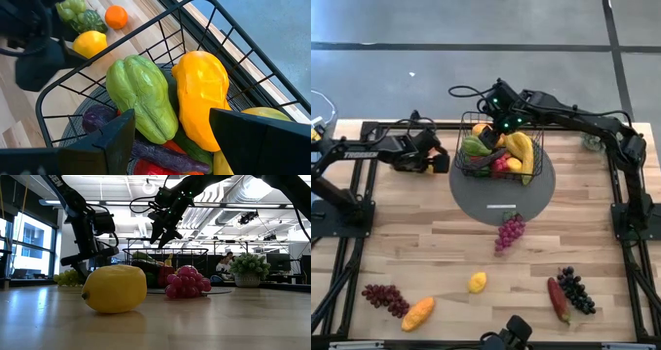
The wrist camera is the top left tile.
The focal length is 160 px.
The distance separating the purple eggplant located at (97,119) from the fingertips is 11.2 cm.
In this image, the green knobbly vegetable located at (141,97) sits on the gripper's left.
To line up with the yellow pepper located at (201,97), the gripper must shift right.
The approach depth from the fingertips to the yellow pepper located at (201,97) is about 5.4 cm.
